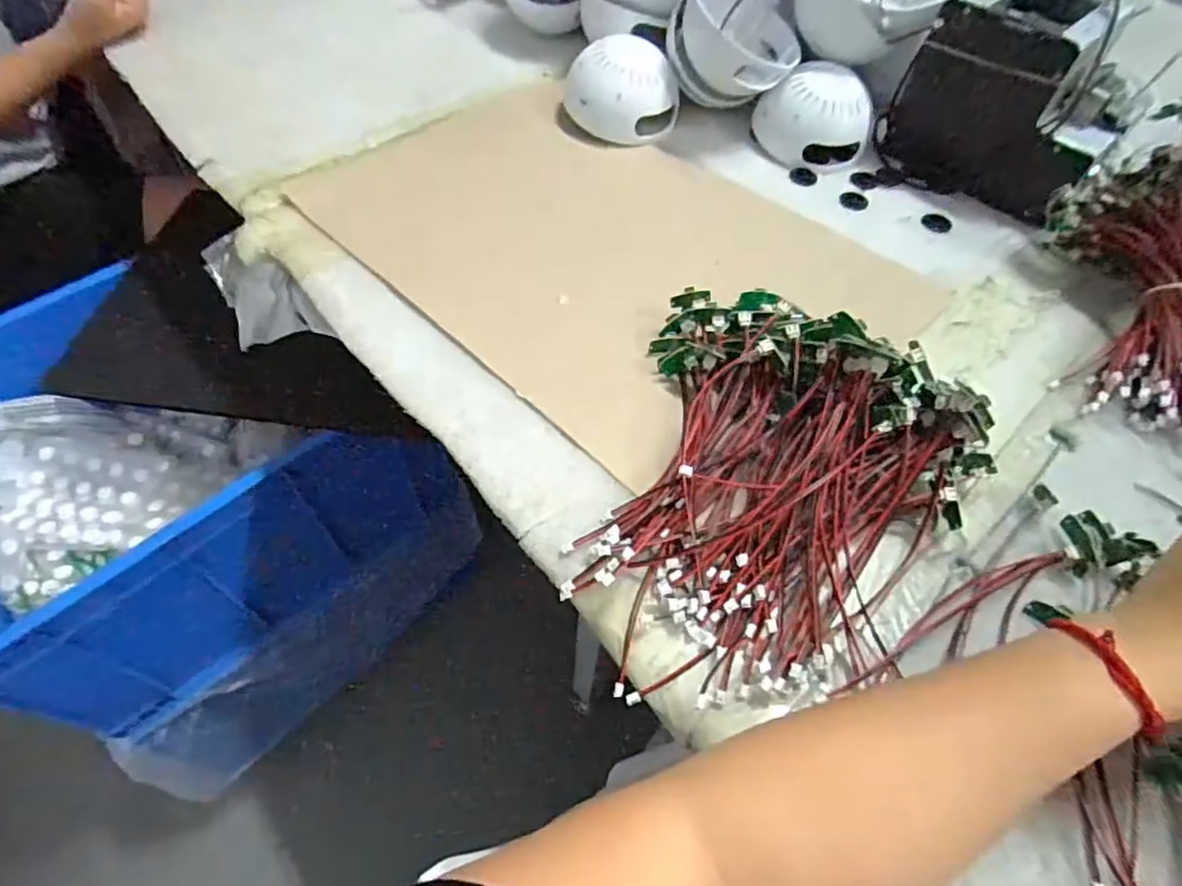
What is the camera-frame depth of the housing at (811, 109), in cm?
62.0
